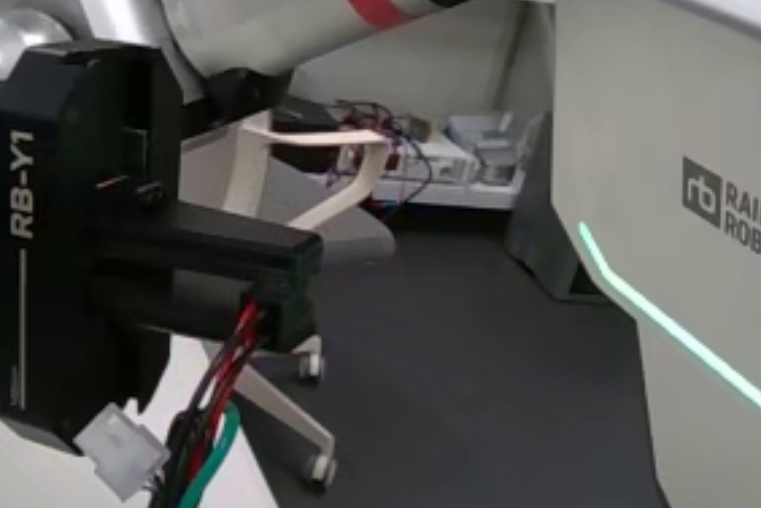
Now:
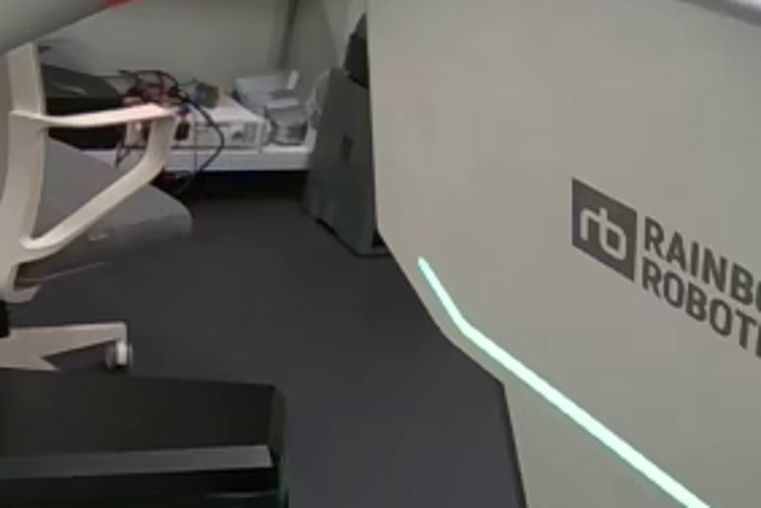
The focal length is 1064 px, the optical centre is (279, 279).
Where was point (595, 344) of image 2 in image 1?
[695, 279]
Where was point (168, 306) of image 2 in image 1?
[362, 326]
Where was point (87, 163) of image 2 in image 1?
[300, 183]
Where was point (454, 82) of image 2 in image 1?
[611, 89]
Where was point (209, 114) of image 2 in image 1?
[419, 148]
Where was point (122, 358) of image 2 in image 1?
[315, 368]
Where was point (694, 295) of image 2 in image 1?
[755, 235]
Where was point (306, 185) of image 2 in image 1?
[509, 225]
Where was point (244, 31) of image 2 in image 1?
[461, 68]
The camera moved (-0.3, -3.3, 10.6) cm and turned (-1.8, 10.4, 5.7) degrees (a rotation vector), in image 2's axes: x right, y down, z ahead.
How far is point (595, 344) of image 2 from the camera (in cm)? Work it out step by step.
Match in image 1: (695, 279)
Lens distortion: small
With the camera's turn undone = (695, 279) rotated by (1.8, -10.4, -5.7) degrees = (482, 216)
Shift in y = 216 - 344 = -128 px
Pixels from centre = 216 - 279 = -63 px
Depth = (focal length * move down - pixels from centre * move ahead) / shift = (1064 * (-3.3) - (-63) * 10.6) / (-128) = (-3511.2 - (-667.8)) / (-128) = -2843.4 / (-128) = 22.2 cm
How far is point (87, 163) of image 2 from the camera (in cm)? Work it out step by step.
Match in image 1: (300, 183)
Lens distortion: small
With the camera's turn undone = (300, 183) rotated by (1.8, -10.4, -5.7) degrees = (94, 156)
Shift in x = 94 - 87 = 7 px, too small to triangulate
Depth: about 205.7 cm
